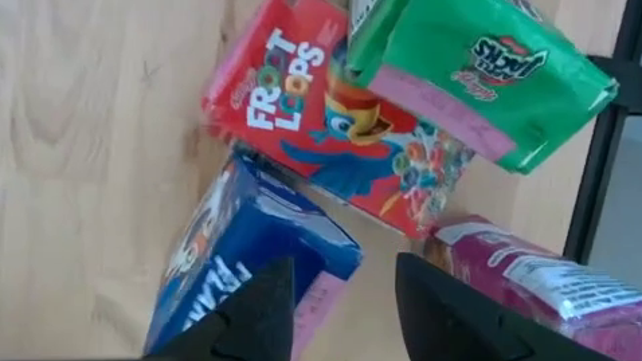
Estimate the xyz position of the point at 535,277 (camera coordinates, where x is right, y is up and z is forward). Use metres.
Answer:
(0.081, -0.037, 0.167)

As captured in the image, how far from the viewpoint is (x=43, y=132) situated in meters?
0.207

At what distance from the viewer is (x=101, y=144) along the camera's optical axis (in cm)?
21.4

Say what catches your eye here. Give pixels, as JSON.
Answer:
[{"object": "blue packet", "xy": [238, 263]}]

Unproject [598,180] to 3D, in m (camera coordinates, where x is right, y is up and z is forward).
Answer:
(0.175, 0.000, 0.281)

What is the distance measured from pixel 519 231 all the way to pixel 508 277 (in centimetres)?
10.8

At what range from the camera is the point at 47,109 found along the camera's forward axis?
207mm

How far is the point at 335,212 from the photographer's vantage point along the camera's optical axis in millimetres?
247

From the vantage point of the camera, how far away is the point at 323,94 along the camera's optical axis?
0.197 meters

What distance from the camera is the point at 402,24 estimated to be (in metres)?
0.123

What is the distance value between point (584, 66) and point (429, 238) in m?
0.129

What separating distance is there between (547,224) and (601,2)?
0.135 metres

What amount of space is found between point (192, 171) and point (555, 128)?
166 mm

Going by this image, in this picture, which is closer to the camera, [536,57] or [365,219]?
[536,57]

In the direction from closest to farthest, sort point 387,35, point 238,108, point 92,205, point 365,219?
point 387,35
point 238,108
point 92,205
point 365,219

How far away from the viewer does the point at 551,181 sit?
0.897 feet

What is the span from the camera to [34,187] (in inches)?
8.26

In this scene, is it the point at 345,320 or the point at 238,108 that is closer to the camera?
the point at 238,108
